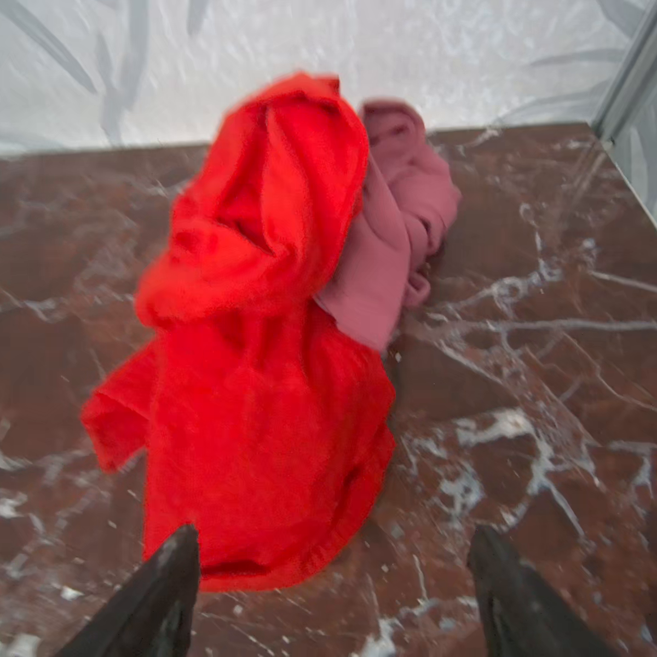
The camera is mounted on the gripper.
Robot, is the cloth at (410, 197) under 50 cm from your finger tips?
Yes.
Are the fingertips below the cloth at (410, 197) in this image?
Yes.
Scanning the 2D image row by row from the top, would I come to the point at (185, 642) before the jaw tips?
No.
